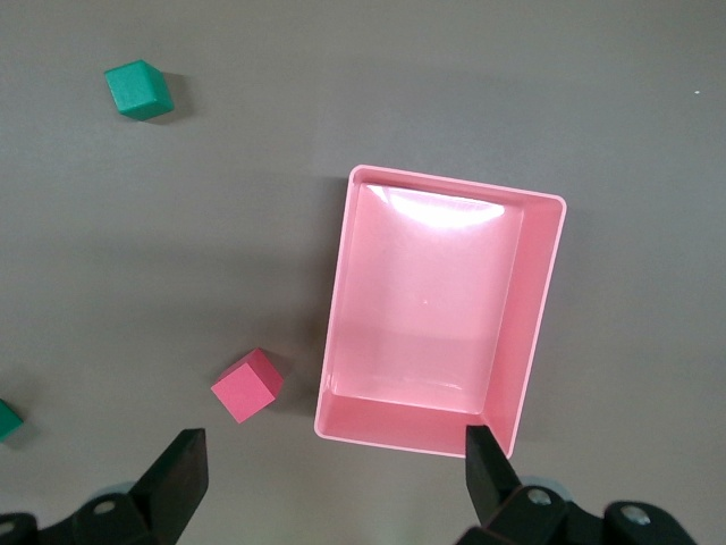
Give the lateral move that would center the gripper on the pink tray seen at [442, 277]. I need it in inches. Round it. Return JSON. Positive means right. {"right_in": 5}
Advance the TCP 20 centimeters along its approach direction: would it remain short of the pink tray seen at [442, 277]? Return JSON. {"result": true}
